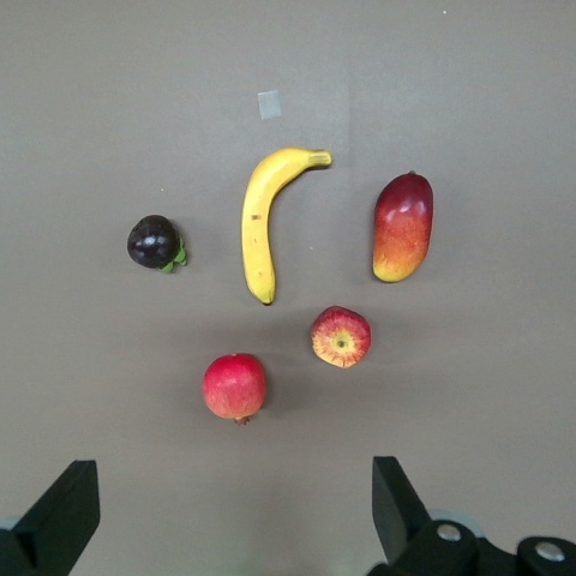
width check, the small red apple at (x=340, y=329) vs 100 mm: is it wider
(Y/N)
N
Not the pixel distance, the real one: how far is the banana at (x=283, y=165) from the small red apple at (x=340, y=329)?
194 mm
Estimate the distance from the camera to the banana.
521 mm
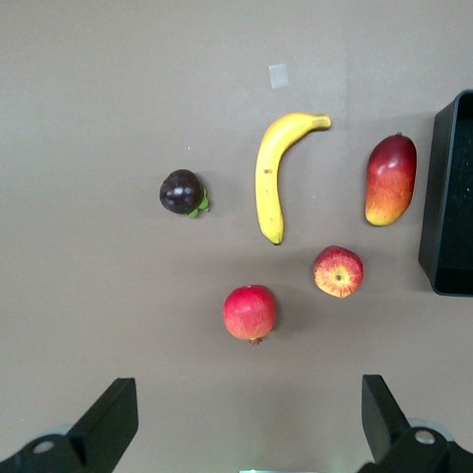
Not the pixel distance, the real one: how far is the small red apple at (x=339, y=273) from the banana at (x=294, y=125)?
206 mm
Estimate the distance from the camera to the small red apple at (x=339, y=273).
510 mm
